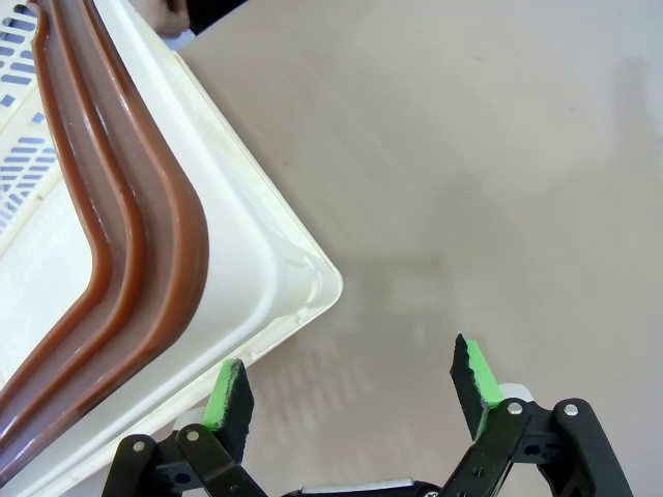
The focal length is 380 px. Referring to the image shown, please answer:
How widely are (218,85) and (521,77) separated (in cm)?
24.2

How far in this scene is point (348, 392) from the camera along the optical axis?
0.785 ft

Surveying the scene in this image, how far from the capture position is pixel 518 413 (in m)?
0.086

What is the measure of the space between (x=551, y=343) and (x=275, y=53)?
0.992 feet

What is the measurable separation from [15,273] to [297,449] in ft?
1.098

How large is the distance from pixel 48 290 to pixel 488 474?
0.372 meters

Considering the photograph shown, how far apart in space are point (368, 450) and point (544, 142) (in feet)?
0.827

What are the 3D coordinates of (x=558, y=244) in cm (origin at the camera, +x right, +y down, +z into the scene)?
(15.6, -0.7, 22.8)

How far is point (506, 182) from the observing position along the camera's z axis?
23.7cm

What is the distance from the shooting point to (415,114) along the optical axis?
251 mm

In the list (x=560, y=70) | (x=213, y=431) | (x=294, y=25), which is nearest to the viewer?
(x=213, y=431)

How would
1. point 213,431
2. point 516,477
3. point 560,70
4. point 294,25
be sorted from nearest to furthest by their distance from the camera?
point 213,431 → point 516,477 → point 560,70 → point 294,25

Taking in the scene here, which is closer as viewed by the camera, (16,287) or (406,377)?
(406,377)

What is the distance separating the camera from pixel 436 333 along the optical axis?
0.771ft

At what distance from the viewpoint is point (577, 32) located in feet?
0.780

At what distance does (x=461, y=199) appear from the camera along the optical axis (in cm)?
24.1

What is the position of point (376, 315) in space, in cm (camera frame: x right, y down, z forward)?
(2.9, 3.9, 24.2)

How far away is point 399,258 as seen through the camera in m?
0.243

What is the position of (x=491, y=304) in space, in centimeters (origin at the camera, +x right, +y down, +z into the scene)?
(10.5, 3.3, 23.1)

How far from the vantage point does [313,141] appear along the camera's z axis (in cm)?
26.0

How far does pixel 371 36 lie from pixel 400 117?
7.8cm

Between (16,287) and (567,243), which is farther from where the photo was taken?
(16,287)
